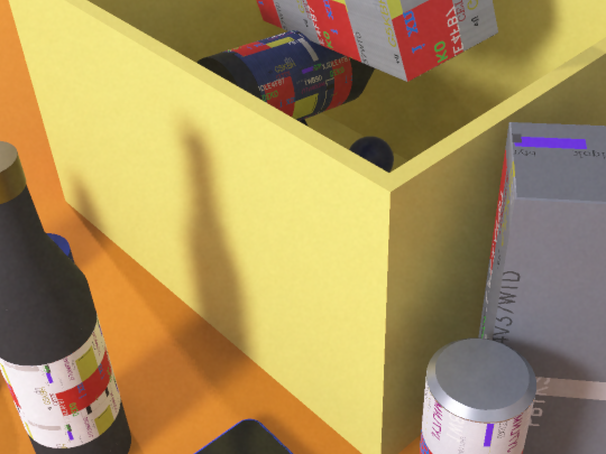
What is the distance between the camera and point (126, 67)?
1.765ft

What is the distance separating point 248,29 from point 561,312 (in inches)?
18.43

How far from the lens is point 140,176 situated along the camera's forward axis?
0.603 metres

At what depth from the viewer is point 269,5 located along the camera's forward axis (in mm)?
653

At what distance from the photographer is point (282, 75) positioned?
0.594m

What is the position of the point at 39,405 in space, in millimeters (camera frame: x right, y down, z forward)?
(-149, 101, 482)

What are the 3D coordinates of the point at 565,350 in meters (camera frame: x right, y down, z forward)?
(0.134, 0.063, 0.445)

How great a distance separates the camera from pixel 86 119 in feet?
2.059

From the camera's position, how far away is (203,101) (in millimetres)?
484

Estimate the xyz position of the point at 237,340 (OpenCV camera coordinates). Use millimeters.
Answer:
(-47, 81, 612)

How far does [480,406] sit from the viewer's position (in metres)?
0.406

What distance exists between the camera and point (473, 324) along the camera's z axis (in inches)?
20.86

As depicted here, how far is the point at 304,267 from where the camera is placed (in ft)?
1.598
